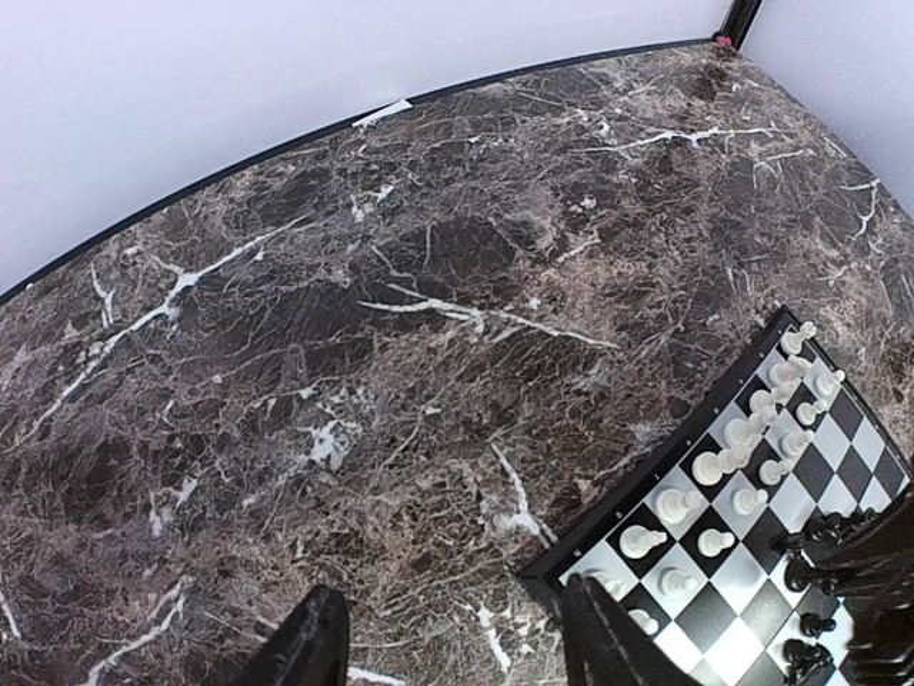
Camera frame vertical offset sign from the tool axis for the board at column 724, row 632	down
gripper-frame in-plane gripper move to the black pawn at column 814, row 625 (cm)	right 22; down 15
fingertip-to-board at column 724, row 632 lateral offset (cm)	right 16
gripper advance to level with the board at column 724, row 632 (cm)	7
